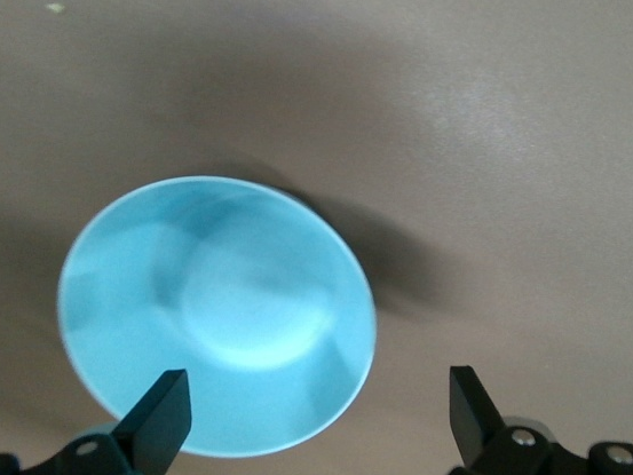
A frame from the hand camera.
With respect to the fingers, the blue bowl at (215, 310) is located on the left.
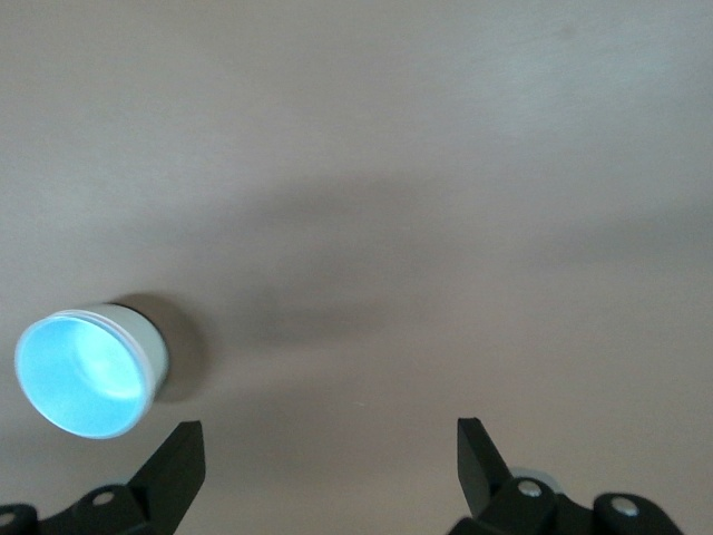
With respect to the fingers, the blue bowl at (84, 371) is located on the left.
